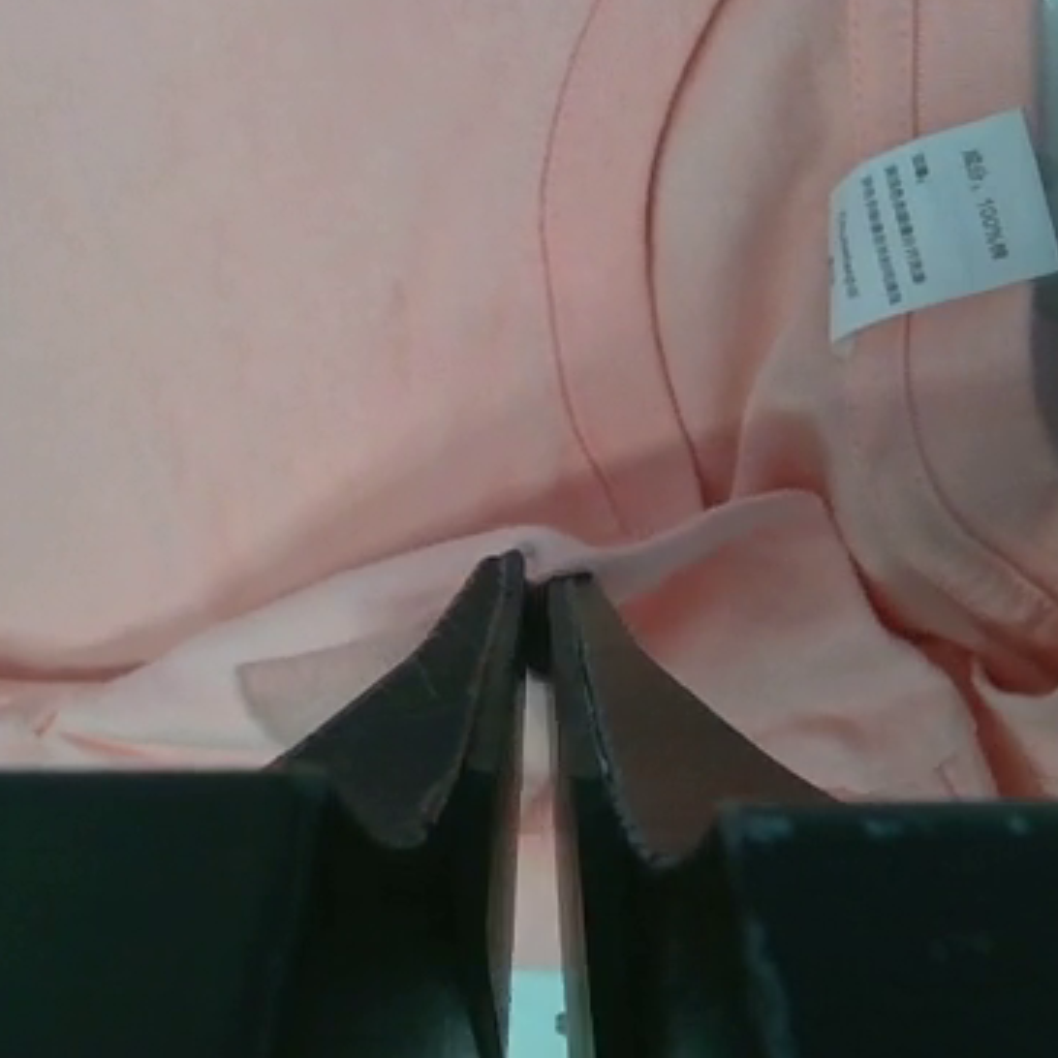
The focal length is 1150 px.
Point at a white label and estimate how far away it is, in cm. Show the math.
Pixel: (943, 219)
Opposite edges: (828, 254), (1042, 188)
Apparent size = sqrt((1042 - 828)^2 + (254 - 188)^2) = 224 px
Actual size: about 3.2 cm
Distance = focal length * actual size / apparent size = 1150 * 3.2 / 224 = 16.4 cm
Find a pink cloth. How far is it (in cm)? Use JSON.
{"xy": [187, 181], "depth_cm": 24.4}
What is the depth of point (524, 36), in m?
0.200
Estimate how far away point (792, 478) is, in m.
0.196
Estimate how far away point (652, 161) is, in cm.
19.7
